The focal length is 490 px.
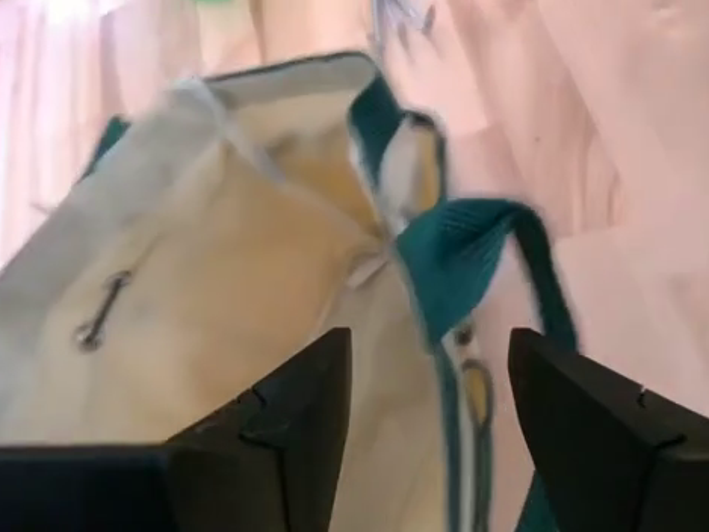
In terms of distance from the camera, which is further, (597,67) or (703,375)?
(597,67)

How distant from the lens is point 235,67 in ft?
1.126

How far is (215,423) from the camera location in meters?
0.067

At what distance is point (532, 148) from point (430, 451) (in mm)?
161

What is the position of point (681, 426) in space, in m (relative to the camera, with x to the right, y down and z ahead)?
(0.042, 0.021, 0.060)

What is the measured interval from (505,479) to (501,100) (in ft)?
0.640

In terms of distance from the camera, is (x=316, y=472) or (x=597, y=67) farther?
(x=597, y=67)

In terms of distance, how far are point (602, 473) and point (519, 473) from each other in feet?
0.526

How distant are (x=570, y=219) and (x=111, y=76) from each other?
0.351m

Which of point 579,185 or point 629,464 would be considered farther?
point 579,185

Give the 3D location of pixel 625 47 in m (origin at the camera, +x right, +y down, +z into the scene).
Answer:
(0.144, -0.116, 0.250)

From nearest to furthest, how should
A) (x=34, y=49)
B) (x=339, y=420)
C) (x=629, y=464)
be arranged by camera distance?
(x=629, y=464) → (x=339, y=420) → (x=34, y=49)

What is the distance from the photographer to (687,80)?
233 mm

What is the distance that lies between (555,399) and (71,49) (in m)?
0.467

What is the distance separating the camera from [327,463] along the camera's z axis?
0.276 ft

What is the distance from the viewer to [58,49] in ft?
1.371

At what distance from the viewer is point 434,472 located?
0.214m

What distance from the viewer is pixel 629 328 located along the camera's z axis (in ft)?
0.691

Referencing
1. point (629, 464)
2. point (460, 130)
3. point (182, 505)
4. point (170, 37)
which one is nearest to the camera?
point (182, 505)

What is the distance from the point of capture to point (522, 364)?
95mm

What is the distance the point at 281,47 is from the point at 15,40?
0.269 metres

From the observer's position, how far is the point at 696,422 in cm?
6.1

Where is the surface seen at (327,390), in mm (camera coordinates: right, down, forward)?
(-4, 21, 82)
